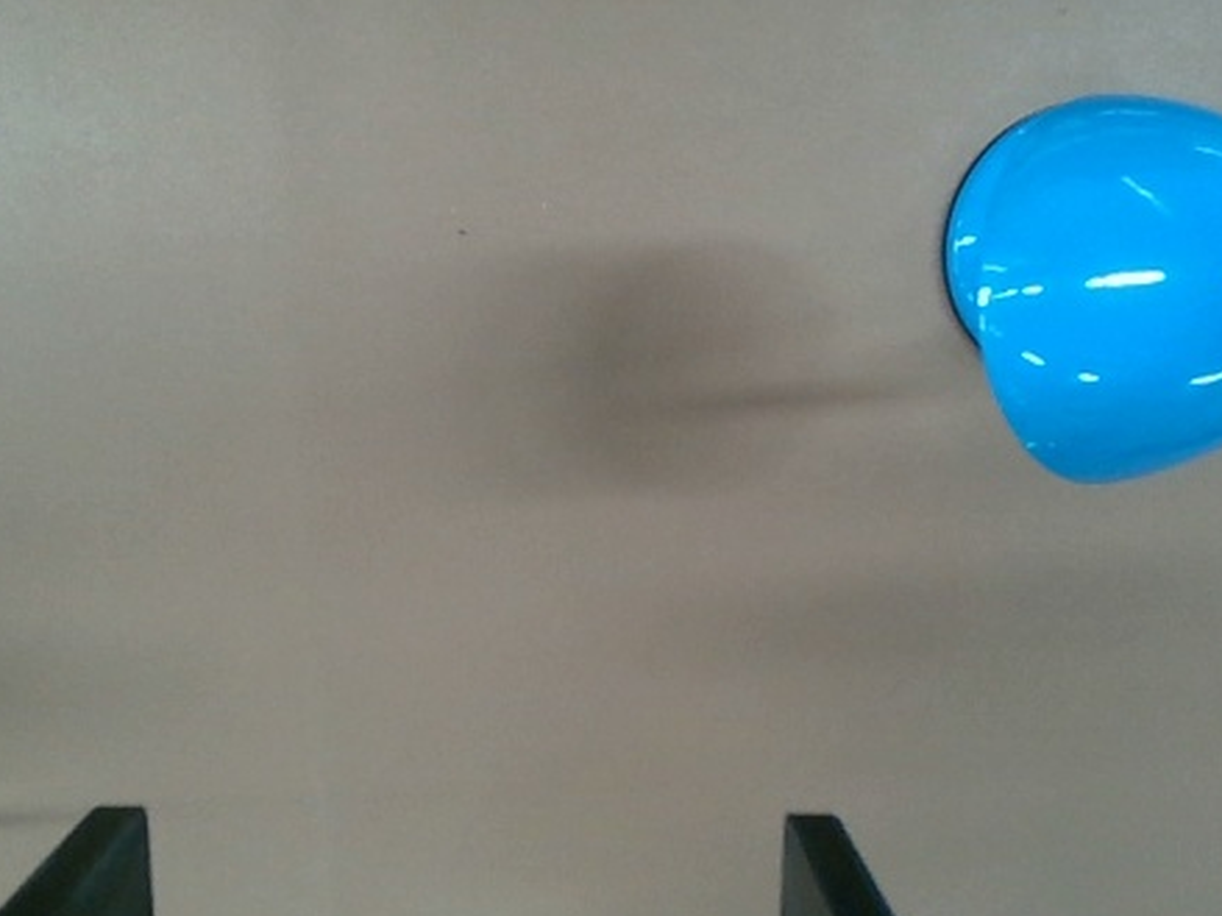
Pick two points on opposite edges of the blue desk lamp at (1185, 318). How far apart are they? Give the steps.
Real size ≈ 9.9 cm
Edges: (1185, 107), (1185, 458)
Size in pixels = 458 - 107 = 351 px
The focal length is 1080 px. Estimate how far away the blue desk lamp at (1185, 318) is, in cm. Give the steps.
Depth = focal length × real size / size in pixels = 1080 × 9.9 / 351 = 30.5 cm
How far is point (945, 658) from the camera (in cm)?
58.1
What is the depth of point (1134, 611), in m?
0.580
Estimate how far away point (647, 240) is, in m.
0.534
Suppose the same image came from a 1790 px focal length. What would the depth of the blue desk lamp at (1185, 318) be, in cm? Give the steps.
Depth = focal length × real size / size in pixels = 1790 × 9.9 / 351 = 50.5 cm
